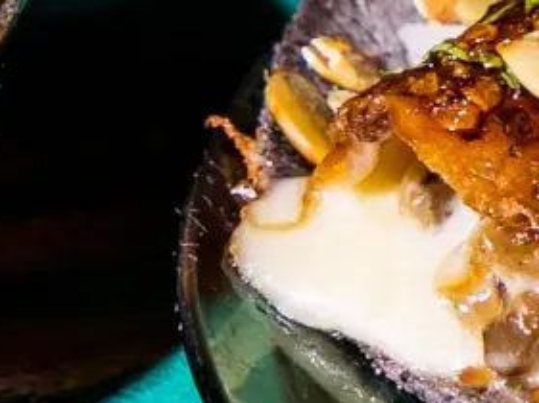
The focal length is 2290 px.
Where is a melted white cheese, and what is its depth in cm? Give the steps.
Position in the image: (359, 273)
Edge pixels: (246, 213), (482, 342)
Size in pixels = sqrt((482 - 246)**2 + (342 - 213)**2) = 269 px
Physical size ~ 4.7 cm
Depth = focal length * physical size / size in pixels = 2290 * 4.7 / 269 = 40.0 cm
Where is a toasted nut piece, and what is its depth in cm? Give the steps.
Position in the image: (300, 114)
Edge pixels: (277, 71), (323, 158)
Size in pixels = sqrt((323 - 277)**2 + (158 - 71)**2) = 98 px
Physical size ~ 1.8 cm
Depth = focal length * physical size / size in pixels = 2290 * 1.8 / 98 = 42.1 cm
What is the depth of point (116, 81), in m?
0.496
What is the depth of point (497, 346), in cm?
38.4
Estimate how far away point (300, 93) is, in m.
0.436
